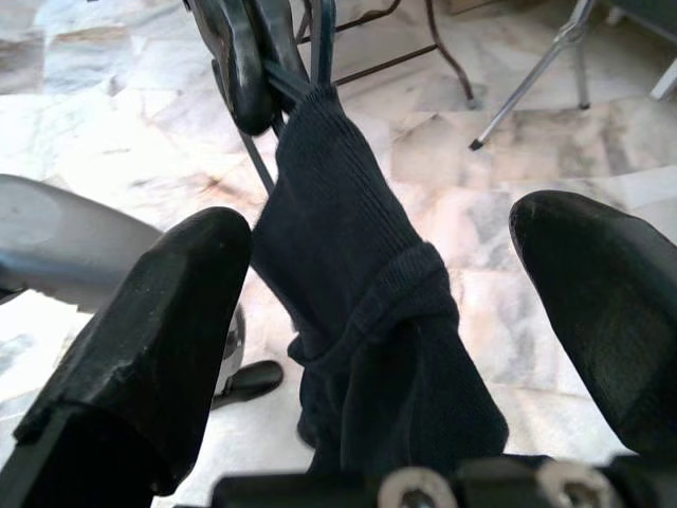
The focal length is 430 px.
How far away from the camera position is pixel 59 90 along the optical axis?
1306mm

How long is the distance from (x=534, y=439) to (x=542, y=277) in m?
0.840

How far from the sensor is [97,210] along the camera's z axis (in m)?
0.318

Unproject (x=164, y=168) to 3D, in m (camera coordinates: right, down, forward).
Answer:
(-0.469, -0.216, 1.130)

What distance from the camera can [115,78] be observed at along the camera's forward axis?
1336 mm

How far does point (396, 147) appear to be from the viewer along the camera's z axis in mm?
1212

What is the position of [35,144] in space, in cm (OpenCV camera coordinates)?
(-85.4, -29.5, 118.2)

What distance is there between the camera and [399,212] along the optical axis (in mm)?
114

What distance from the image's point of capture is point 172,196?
1.080 meters

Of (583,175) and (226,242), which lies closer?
(226,242)

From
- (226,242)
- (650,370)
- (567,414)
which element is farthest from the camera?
(567,414)

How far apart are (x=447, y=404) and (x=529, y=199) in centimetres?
5.1

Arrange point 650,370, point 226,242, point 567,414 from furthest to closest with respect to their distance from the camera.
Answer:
point 567,414 → point 226,242 → point 650,370

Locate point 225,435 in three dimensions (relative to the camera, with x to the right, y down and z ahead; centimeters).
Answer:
(-21.3, 34.5, 78.8)

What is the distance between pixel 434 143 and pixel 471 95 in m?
0.206

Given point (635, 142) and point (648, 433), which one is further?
point (635, 142)

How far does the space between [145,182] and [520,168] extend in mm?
996

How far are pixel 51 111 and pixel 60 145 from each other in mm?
159

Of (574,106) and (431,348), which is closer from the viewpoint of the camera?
(431,348)

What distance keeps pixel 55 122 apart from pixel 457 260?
1.199 metres

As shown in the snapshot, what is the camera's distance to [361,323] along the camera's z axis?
0.345ft

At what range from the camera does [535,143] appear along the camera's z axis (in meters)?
1.188

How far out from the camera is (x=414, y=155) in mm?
1191
